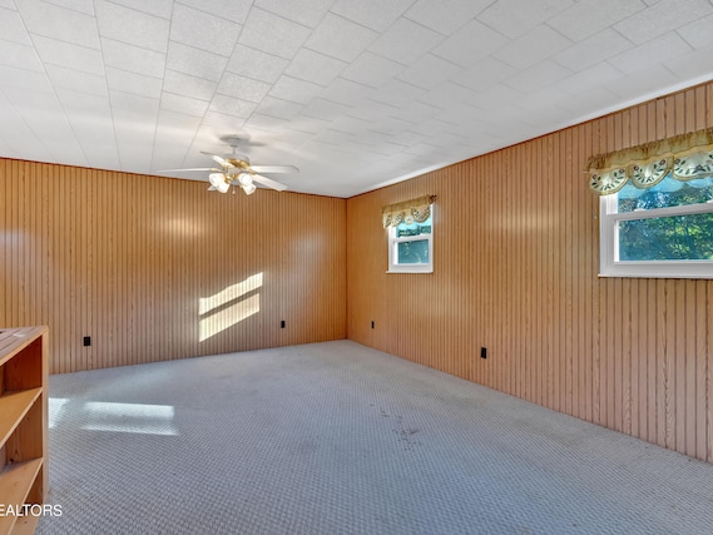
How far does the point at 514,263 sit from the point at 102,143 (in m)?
4.11

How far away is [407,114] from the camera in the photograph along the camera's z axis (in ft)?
9.18

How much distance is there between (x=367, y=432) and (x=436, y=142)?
261cm

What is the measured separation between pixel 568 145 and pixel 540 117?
1.36 feet

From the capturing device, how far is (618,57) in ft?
6.68

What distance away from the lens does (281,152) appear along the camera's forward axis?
366 centimetres

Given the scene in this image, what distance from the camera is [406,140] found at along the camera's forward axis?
3379 millimetres

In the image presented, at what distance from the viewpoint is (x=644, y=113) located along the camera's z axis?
2.59m

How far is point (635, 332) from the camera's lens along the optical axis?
2668 millimetres

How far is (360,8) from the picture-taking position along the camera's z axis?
1.65 m

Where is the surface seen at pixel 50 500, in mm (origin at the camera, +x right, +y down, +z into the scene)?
(-1615, 1230, 1874)

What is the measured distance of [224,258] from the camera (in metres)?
5.06

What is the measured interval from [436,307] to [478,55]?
290 centimetres

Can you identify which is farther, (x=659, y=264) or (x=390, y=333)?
(x=390, y=333)

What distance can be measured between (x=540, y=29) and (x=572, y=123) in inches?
56.5

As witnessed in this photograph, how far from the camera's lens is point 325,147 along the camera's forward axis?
3519mm

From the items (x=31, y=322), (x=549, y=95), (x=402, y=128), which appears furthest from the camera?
(x=31, y=322)

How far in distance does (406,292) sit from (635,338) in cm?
258

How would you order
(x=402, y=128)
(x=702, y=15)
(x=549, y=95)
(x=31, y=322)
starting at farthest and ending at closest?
(x=31, y=322) → (x=402, y=128) → (x=549, y=95) → (x=702, y=15)

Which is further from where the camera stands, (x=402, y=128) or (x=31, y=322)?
(x=31, y=322)

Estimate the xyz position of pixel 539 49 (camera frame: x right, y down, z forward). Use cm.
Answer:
(99, -118, 197)

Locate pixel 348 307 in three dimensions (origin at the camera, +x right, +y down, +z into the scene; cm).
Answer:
(-13, 68, 608)

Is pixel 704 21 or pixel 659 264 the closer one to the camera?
pixel 704 21
